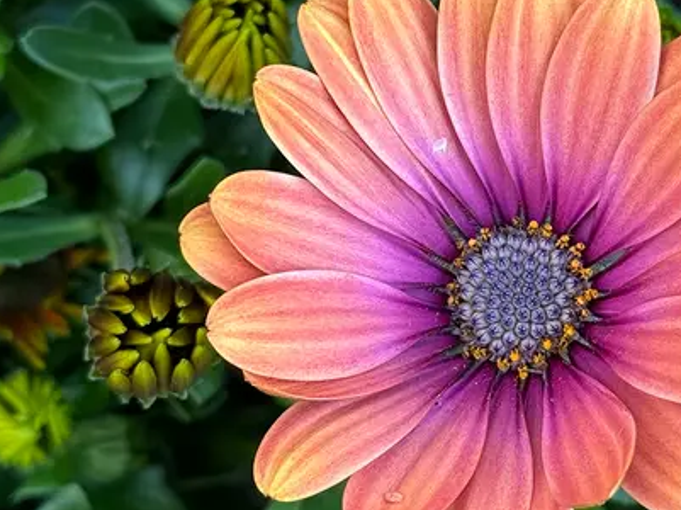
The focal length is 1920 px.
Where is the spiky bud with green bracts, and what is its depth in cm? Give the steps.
Position in the image: (150, 334)
Opposite edges: (145, 405), (153, 272)
Size in pixels = sqrt((153 - 145)^2 + (405 - 272)^2) = 133 px
True size: about 1.3 cm
Depth = focal length * true size / size in pixels = 1920 * 1.3 / 133 = 18.8 cm
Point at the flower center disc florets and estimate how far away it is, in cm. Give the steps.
Position in the image: (520, 296)
Opposite edges: (495, 364), (549, 223)
Size in pixels = sqrt((549 - 495)^2 + (364 - 223)^2) = 151 px
True size: about 1.5 cm
Depth = focal length * true size / size in pixels = 1920 * 1.5 / 151 = 19.1 cm
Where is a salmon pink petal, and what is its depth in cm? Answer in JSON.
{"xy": [471, 62], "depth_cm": 18.4}
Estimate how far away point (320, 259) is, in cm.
18.3
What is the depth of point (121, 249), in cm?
22.1
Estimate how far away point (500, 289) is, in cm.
19.6
